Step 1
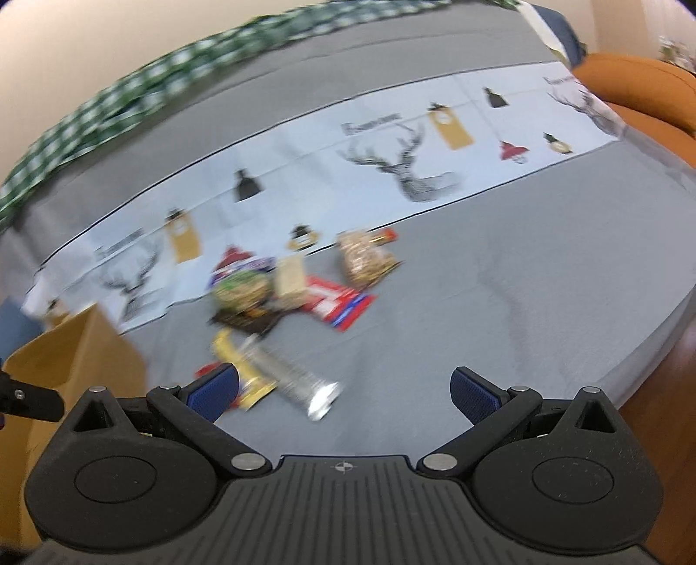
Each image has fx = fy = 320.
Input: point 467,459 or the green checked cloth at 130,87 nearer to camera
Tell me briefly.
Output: Point 467,459, it seems.
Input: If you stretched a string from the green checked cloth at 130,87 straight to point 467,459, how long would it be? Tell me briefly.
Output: Around 80.2cm, point to point.
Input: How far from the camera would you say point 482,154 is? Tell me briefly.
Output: Around 58.9cm.
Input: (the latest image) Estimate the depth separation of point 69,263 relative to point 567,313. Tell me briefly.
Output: 23.8cm, approximately.
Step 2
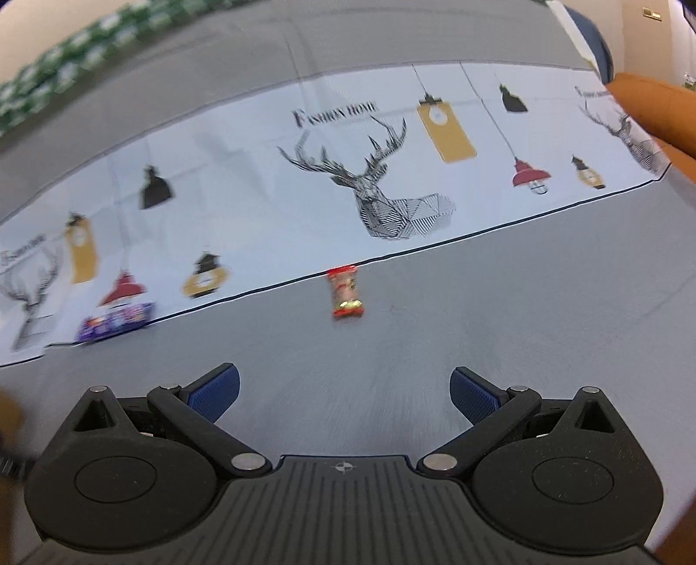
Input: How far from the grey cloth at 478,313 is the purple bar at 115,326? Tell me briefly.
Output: Looks like 38.5cm.
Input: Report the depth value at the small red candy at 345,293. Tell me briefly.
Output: The small red candy at 345,293 sits about 31.6cm away.
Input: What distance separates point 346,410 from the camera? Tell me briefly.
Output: 22.8cm.
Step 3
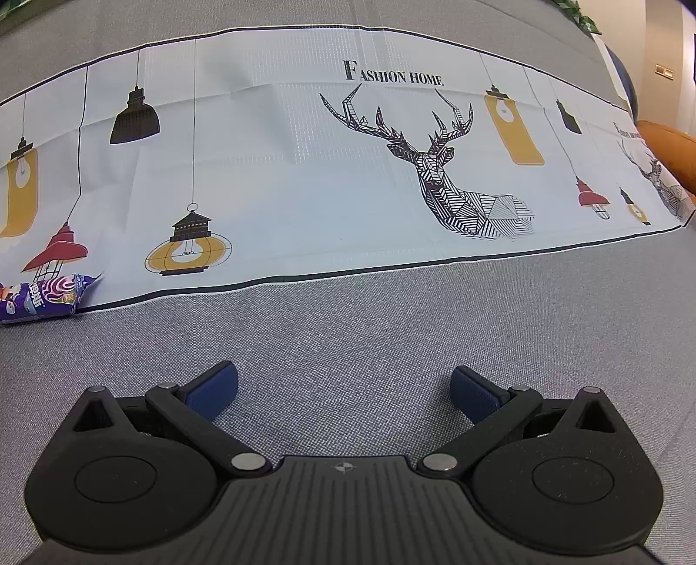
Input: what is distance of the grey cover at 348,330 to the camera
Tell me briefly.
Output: Around 16.9cm.
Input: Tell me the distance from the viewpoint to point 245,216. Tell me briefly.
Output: 24.4cm.
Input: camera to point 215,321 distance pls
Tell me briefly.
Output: About 16.6cm.
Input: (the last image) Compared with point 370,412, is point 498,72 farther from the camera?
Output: yes
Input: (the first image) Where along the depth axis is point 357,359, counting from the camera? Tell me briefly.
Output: That's 34.4cm.
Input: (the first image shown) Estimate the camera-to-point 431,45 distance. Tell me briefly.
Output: Depth: 60.3cm.
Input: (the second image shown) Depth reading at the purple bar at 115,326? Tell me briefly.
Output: Around 30.4cm.
